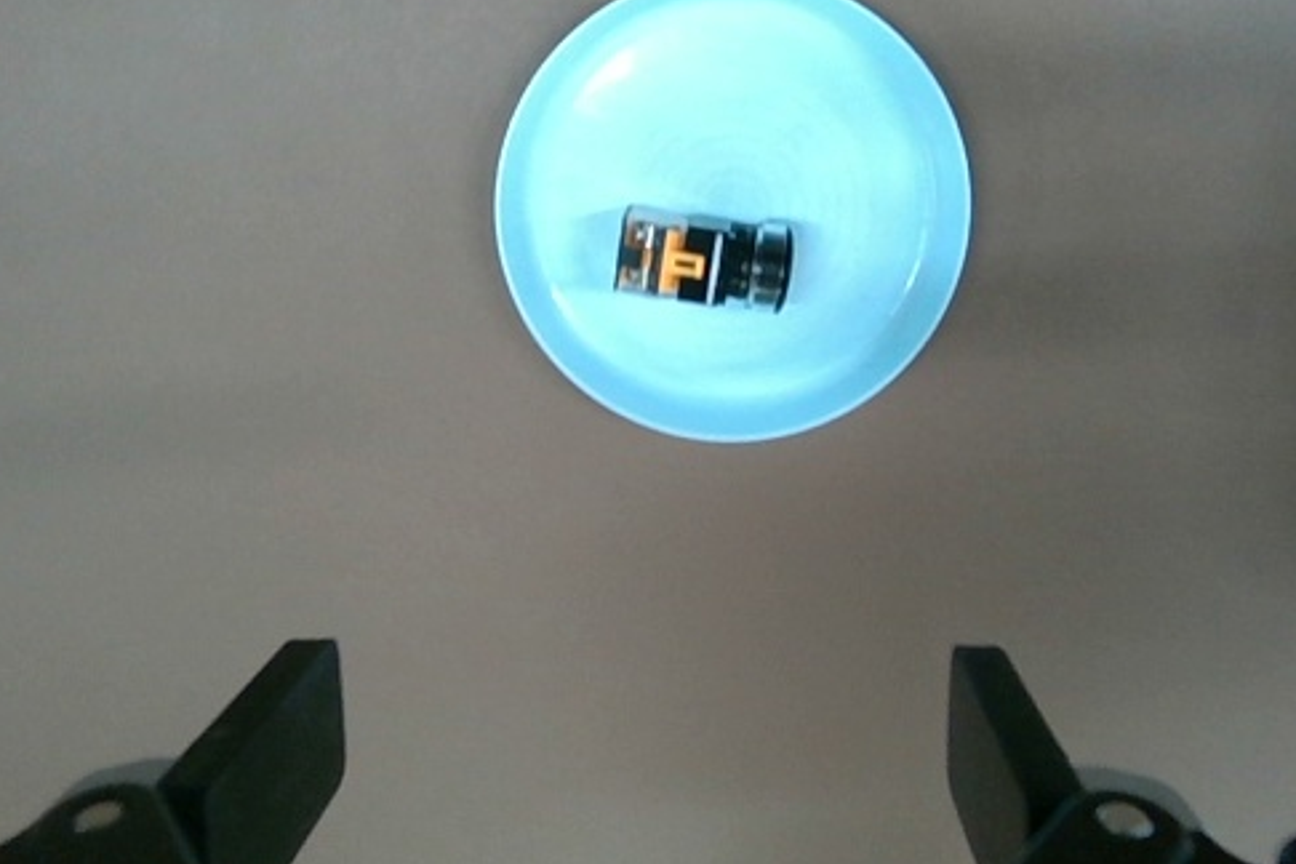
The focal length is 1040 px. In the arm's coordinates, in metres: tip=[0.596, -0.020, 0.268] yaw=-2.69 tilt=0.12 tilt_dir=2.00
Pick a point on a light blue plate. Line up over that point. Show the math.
Light blue plate: at (745, 97)
Spot straight below the gripper: (686, 325)
Offset right in the image ≈ 0.025 m
Offset up in the image ≈ 0.091 m
Image right, in the arm's axes = (cos(yaw), sin(yaw)) = (cos(-2.69), sin(-2.69)) = (-0.900, -0.436)
Image up, in the arm's axes = (-sin(yaw), cos(yaw)) = (0.436, -0.900)
Move = offset right × image right + offset up × image up = 0.025 × (-0.900, -0.436) + 0.091 × (0.436, -0.900) = (0.017, -0.093) m
New position = tip + move = (0.596, -0.020) + (0.017, -0.093) = (0.613, -0.113) m
Distance to move = √(0.017² + (-0.093)²) = 0.095 m
Already lined up (within 0.02 m)? 0.095 ≥ 0.02, so no
